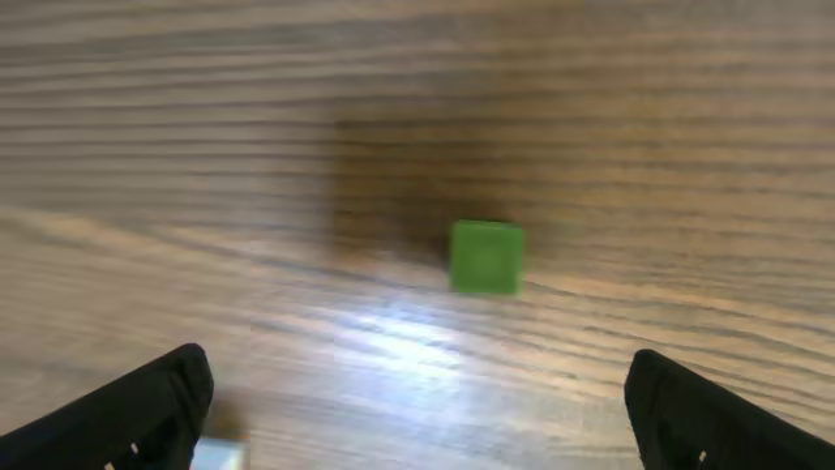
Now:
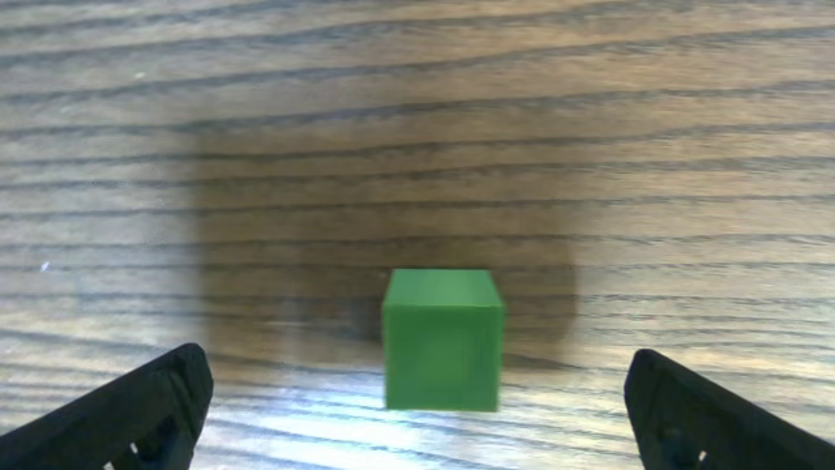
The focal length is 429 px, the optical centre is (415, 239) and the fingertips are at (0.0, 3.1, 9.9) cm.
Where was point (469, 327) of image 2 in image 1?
[501, 242]
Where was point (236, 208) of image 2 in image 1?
[361, 172]
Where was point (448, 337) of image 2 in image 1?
[489, 248]
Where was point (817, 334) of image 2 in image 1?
[729, 280]
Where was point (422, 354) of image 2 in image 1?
[473, 257]
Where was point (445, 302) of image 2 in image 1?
[488, 228]
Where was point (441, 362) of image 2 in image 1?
[485, 263]
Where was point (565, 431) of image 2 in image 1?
[561, 340]
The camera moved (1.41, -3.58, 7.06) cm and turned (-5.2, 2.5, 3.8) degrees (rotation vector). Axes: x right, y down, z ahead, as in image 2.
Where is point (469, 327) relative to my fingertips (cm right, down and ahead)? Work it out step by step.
In image 1: (501, 242)
Lens distortion: small
Corrected for the turn = (501, 242) rotated by (5.2, -2.5, -3.8) degrees = (481, 198)
Shift in y = 198 - 327 = -129 px
Pixels from centre = 198 - 239 = -41 px
Depth = (focal length * move down - pixels from centre * move ahead) / shift = (429 * (-3.58) - (-41) * 7.06) / (-129) = (-1535.82 - (-289.46)) / (-129) = -1246.36 / (-129) = 9.7 cm
Right of the camera = (x - centre x) * depth / focal length = (469 - 415) * 9.7 / 429 = 1.2 cm
Down from the camera = (y - centre y) * depth / focal length = (327 - 239) * 9.7 / 429 = 2.0 cm
From the fingertips = (right, down, depth) - fingertips = (1.2, 2.0, 9.7) - (0.0, 3.1, 9.9) = (1.2, -1.1, -0.2) cm
Between the fingers? maybe
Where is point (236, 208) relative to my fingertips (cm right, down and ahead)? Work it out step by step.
In image 1: (361, 172)
Lens distortion: small
Corrected for the turn = (361, 172) rotated by (5.2, -2.5, -3.8) degrees = (335, 135)
Shift in x = 335 - 236 = 99 px
Pixels from centre = 335 - 415 = -80 px
Depth = (focal length * move right - pixels from centre * move ahead) / shift = (429 * 1.41 - (-80) * 7.06) / 99 = (604.89 - (-564.8)) / 99 = 1169.69 / 99 = 11.8 cm
Right of the camera = (x - centre x) * depth / focal length = (236 - 415) * 11.8 / 429 = -4.9 cm
Down from the camera = (y - centre y) * depth / focal length = (208 - 239) * 11.8 / 429 = -0.9 cm
From the fingertips = (right, down, depth) - fingertips = (-4.9, -0.9, 11.8) - (0.0, 3.1, 9.9) = (-4.9, -4.0, 1.9) cm
Between the fingers? no
